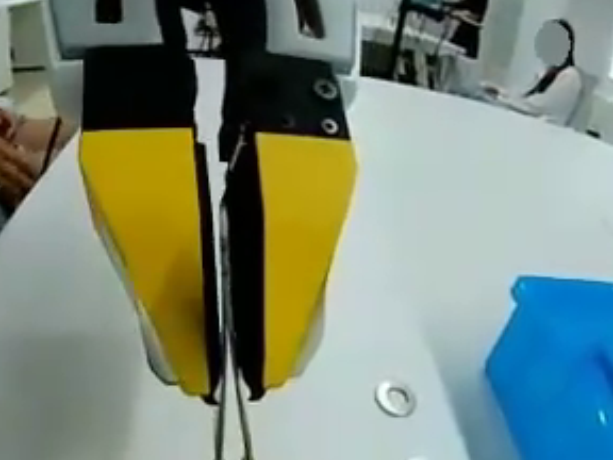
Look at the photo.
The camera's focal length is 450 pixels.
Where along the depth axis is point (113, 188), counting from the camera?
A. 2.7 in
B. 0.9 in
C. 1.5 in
A. 2.7 in
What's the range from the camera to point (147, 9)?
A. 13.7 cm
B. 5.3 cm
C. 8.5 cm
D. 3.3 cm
C. 8.5 cm
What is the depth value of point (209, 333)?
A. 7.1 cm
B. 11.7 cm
A. 7.1 cm
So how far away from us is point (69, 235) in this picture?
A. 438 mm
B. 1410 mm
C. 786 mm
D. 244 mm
D. 244 mm
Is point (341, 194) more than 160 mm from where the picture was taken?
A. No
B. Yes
A. No
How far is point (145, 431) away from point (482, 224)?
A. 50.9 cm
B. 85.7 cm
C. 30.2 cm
C. 30.2 cm
